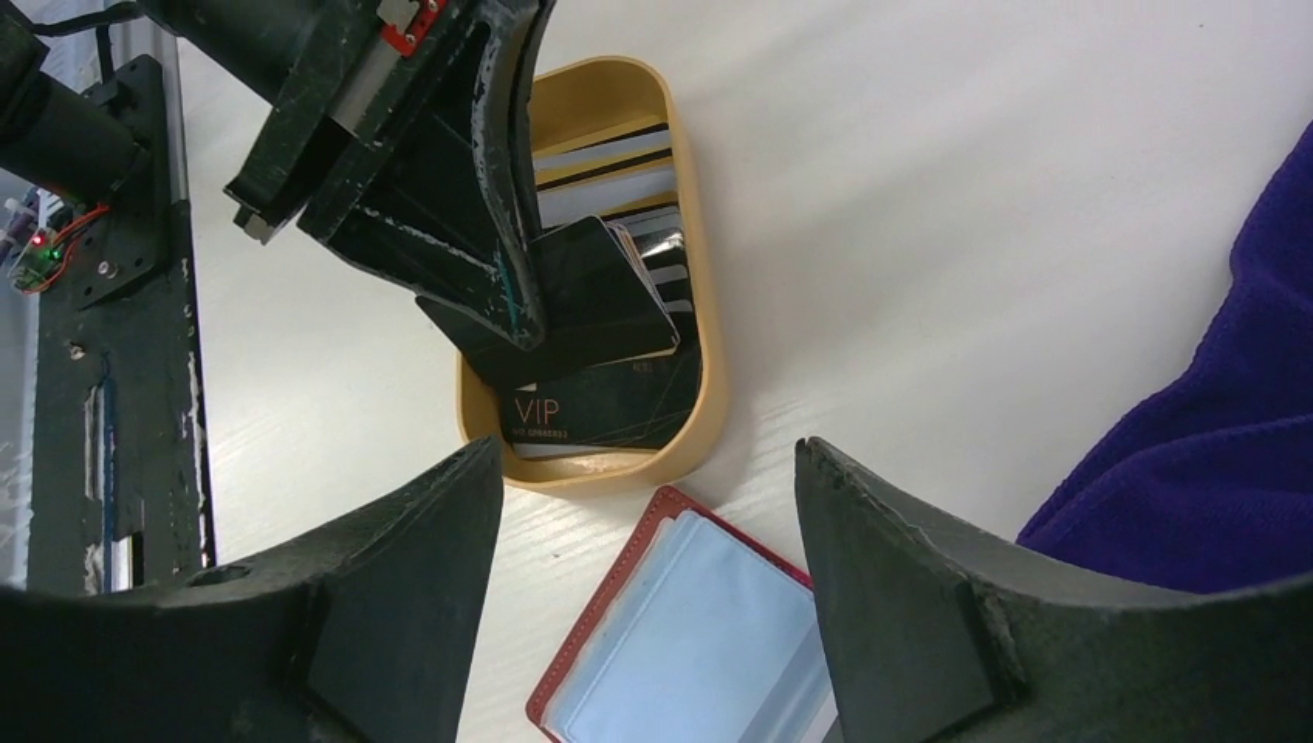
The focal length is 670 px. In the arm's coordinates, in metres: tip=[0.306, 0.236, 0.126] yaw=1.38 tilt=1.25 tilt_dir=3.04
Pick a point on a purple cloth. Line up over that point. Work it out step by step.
Purple cloth: pixel (1179, 511)
Going straight down, the gripper lands at: (735, 520)
Offset right in the picture ≈ 0.136 m
Offset up in the picture ≈ -0.007 m
Picture right, in the arm's axes = (cos(yaw), sin(yaw)) = (cos(1.38), sin(1.38)) = (0.190, 0.982)
Picture up, in the arm's axes = (-sin(yaw), cos(yaw)) = (-0.982, 0.190)
Move = offset right · picture right + offset up · picture up = 0.136 · (0.190, 0.982) + (-0.007) · (-0.982, 0.190) = (0.033, 0.132) m
Target = tip + move = (0.306, 0.236) + (0.033, 0.132) = (0.339, 0.368) m
Distance to move = √(0.033² + 0.132²) = 0.136 m
Lined up before the move (within 0.02 m)? 0.136 ≥ 0.02, so no
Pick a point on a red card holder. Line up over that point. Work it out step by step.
Red card holder: pixel (668, 503)
Going straight down, the gripper lands at: (735, 520)
Offset right in the picture ≈ -0.027 m
Offset up in the picture ≈ 0.007 m
Picture right, in the arm's axes = (cos(yaw), sin(yaw)) = (cos(1.38), sin(1.38)) = (0.190, 0.982)
Picture up, in the arm's axes = (-sin(yaw), cos(yaw)) = (-0.982, 0.190)
Move = offset right · picture right + offset up · picture up = -0.027 · (0.190, 0.982) + 0.007 · (-0.982, 0.190) = (-0.012, -0.025) m
Target = tip + move = (0.306, 0.236) + (-0.012, -0.025) = (0.294, 0.211) m
Distance to move = √((-0.012)² + (-0.025)²) = 0.028 m
Lined up before the move (within 0.02 m)? 0.028 ≥ 0.02, so no
